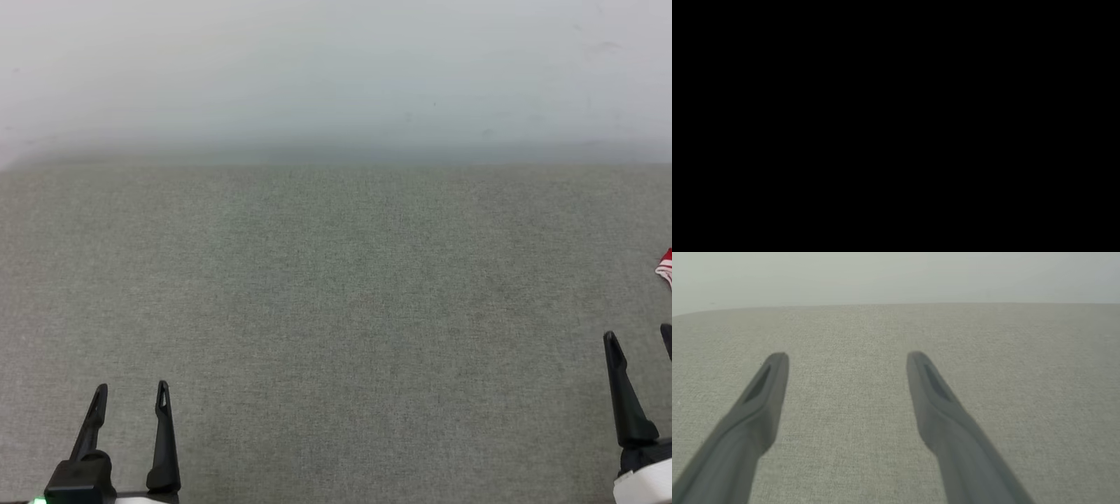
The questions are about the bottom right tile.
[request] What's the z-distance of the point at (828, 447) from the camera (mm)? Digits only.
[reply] 243
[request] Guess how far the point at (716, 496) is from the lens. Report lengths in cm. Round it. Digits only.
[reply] 6
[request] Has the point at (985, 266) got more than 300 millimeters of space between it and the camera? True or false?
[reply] true
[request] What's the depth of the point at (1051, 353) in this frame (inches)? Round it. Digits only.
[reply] 14
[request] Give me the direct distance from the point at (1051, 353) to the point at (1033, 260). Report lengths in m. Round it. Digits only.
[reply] 0.38
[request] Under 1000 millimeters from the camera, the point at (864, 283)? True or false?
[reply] true
